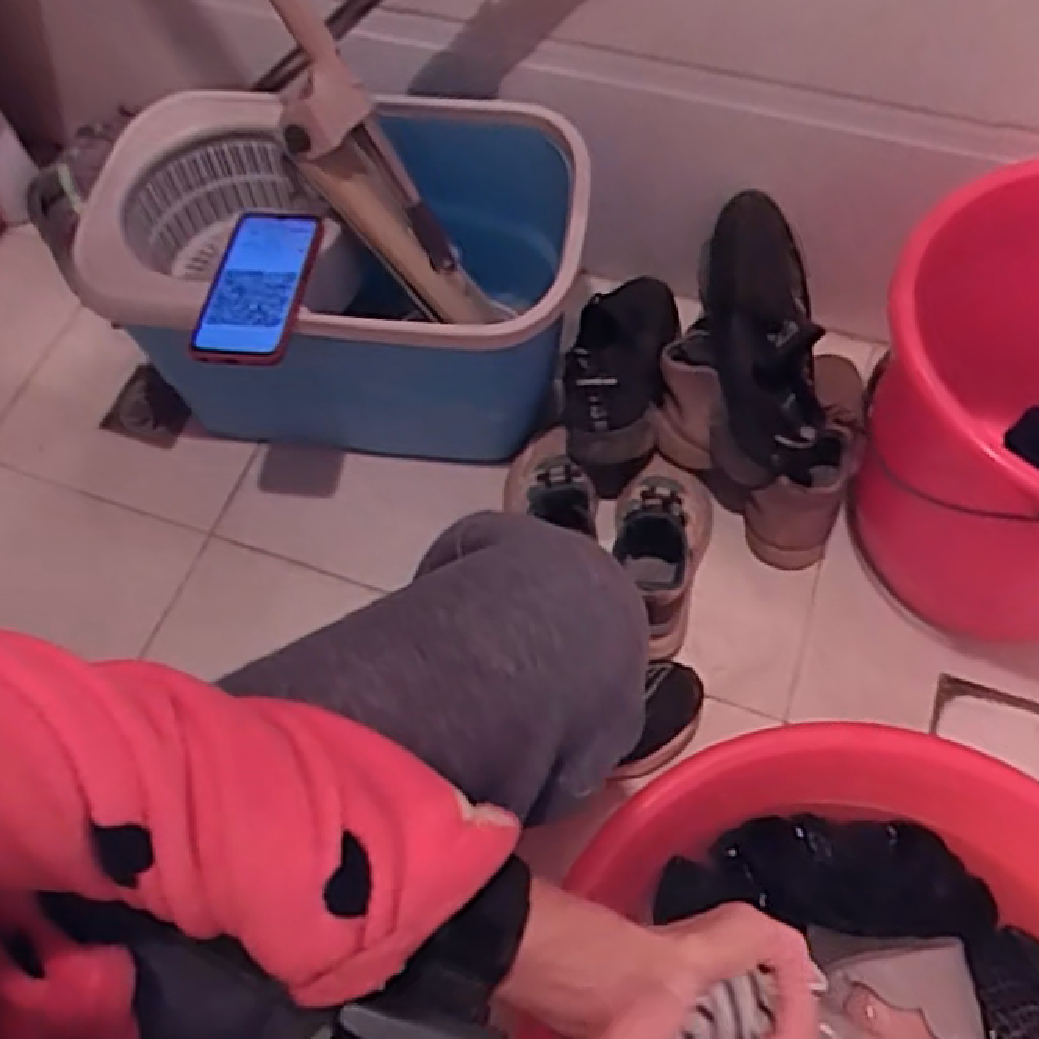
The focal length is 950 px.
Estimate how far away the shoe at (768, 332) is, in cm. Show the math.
Edge pixels: (734, 194), (791, 454)
Real span parallel to the image plane ≈ 25.8 cm
Span in pixels = sqrt((791 - 734)^2 + (454 - 194)^2) = 266 px
Distance = focal length * real span / span in pixels = 950 * 25.8 / 266 = 92.1 cm
